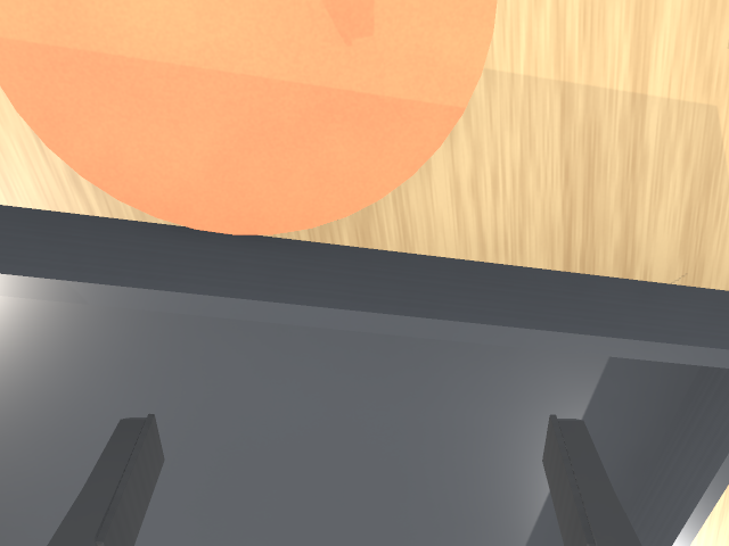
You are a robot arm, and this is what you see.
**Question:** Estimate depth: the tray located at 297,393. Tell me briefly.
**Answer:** 17.2 cm or so.

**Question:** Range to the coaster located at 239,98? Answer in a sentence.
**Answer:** I'd say 13.1 cm.

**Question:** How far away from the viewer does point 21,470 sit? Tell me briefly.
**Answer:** Estimated at 18.0 cm.

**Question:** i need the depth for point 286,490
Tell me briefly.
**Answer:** Maybe 19.0 cm.

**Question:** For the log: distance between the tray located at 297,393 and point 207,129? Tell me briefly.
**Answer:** Just about 6.9 cm.

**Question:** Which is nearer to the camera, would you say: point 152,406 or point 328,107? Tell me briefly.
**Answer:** point 328,107

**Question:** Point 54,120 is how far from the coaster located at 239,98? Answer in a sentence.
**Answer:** It's about 3.5 cm.

